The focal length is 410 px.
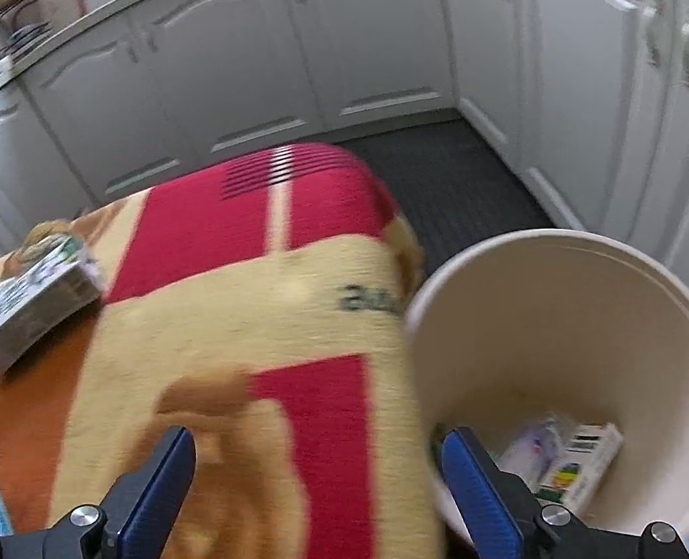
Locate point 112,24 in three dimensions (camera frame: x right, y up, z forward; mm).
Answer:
(-682, 823, 917)

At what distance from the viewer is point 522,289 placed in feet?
1.115

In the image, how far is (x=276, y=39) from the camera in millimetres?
1093

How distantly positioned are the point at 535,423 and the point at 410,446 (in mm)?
346

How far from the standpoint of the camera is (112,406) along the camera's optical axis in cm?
19.3

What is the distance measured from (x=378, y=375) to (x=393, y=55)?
4.213 ft

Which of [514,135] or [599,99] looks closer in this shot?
[599,99]

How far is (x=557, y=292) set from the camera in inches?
13.32

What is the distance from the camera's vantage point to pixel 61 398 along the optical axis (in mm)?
204

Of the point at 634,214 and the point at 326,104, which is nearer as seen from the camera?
the point at 634,214

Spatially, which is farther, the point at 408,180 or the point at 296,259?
the point at 408,180

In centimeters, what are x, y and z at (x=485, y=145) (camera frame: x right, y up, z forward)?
(46.2, 44.5, 122.4)

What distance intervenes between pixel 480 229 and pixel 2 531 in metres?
1.023

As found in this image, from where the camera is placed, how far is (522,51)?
29.49 inches

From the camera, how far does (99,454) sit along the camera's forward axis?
0.566ft

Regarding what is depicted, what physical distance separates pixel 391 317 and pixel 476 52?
43.57 inches

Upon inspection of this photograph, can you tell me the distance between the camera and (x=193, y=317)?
22.4cm

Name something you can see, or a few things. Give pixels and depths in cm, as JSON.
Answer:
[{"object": "cream bin", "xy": [637, 336], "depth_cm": 29.9}, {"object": "small box", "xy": [581, 464], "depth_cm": 34.7}]
